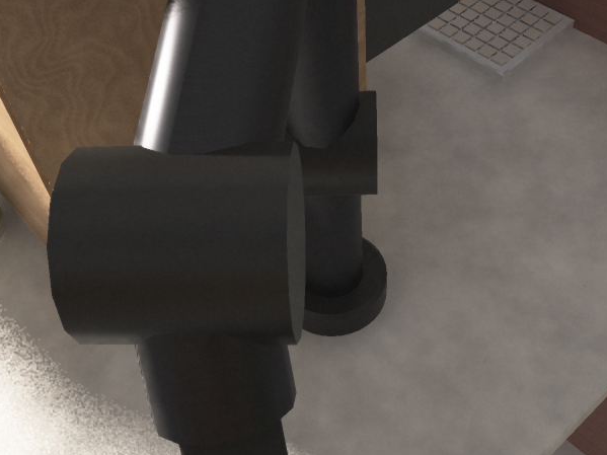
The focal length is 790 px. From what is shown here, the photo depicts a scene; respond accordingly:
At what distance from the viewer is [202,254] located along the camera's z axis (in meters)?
0.267

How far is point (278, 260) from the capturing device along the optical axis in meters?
0.265

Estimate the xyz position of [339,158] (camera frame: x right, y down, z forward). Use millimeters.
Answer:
(26, -48, 560)

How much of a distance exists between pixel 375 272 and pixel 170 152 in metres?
0.453

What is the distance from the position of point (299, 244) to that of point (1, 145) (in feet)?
1.319

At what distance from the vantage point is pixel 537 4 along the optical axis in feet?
3.181

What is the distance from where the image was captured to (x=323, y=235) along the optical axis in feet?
2.086

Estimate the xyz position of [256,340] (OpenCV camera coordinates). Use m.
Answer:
(-0.017, 0.042, 0.290)

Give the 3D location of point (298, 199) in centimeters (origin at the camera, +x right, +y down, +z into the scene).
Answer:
(-0.2, -1.1, 30.9)

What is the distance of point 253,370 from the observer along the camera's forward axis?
11.55 inches

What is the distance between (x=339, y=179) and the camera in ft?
1.869

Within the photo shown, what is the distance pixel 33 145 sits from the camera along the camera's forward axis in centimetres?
53.1

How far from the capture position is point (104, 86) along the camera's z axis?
1.781 ft

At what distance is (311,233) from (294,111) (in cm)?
12.9

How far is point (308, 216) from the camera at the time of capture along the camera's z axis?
24.45 inches
